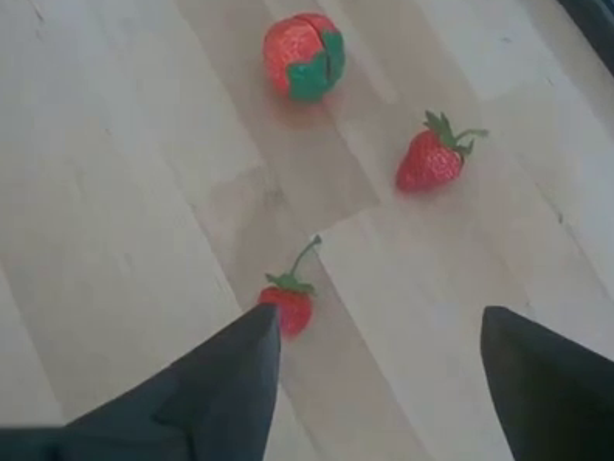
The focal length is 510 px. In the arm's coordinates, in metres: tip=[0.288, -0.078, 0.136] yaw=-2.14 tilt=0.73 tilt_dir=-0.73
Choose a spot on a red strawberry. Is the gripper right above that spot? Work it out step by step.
Red strawberry: pixel (292, 292)
Spot straight below the gripper: (314, 403)
Offset right in the image ≈ -0.013 m
Offset up in the image ≈ 0.051 m
Image right, in the arm's axes = (cos(yaw), sin(yaw)) = (cos(-2.14), sin(-2.14)) = (-0.539, -0.842)
Image up, in the arm's axes = (-sin(yaw), cos(yaw)) = (0.842, -0.539)
Move = offset right × image right + offset up × image up = -0.013 × (-0.539, -0.842) + 0.051 × (0.842, -0.539) = (0.050, -0.017) m
Goal = tip + move = (0.288, -0.078) + (0.050, -0.017) = (0.338, -0.095) m
Distance to move = √(0.050² + (-0.017)²) = 0.053 m
Lined up (within 0.02 m)? 0.053 ≥ 0.02, so no
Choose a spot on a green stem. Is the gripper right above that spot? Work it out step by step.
Green stem: pixel (315, 241)
Spot straight below the gripper: (314, 403)
Offset right in the image ≈ -0.001 m
Offset up in the image ≈ 0.081 m
Image right, in the arm's axes = (cos(yaw), sin(yaw)) = (cos(-2.14), sin(-2.14)) = (-0.539, -0.842)
Image up, in the arm's axes = (-sin(yaw), cos(yaw)) = (0.842, -0.539)
Move = offset right × image right + offset up × image up = -0.001 × (-0.539, -0.842) + 0.081 × (0.842, -0.539) = (0.069, -0.043) m
Goal = tip + move = (0.288, -0.078) + (0.069, -0.043) = (0.357, -0.121) m
Distance to move = √(0.069² + (-0.043)²) = 0.081 m
Lined up (within 0.02 m)? 0.081 ≥ 0.02, so no
